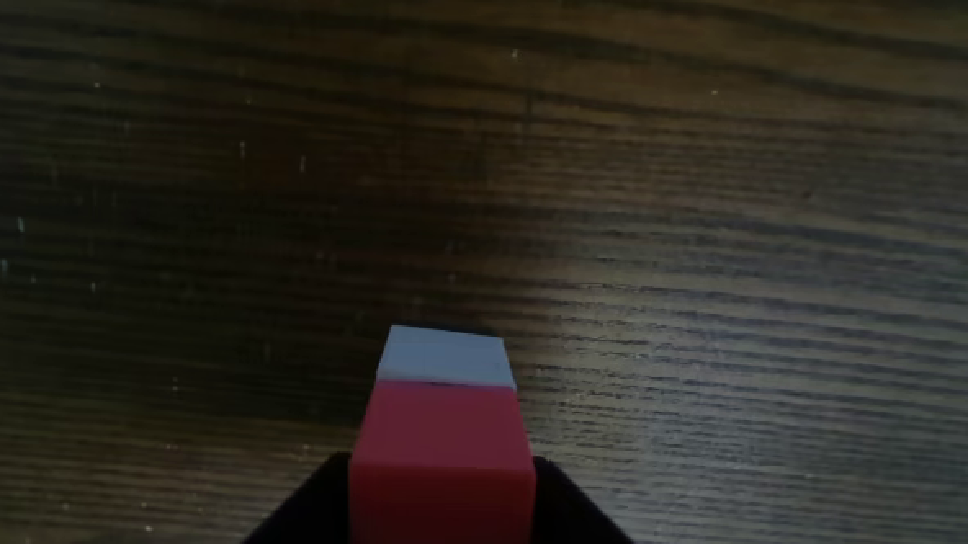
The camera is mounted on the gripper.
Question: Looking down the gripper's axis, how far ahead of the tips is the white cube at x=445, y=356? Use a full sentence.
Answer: The gripper's remaining advance to be level with the white cube at x=445, y=356 is 19 millimeters.

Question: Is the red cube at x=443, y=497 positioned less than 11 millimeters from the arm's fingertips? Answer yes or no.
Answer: No

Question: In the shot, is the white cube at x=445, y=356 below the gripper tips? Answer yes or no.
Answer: No.

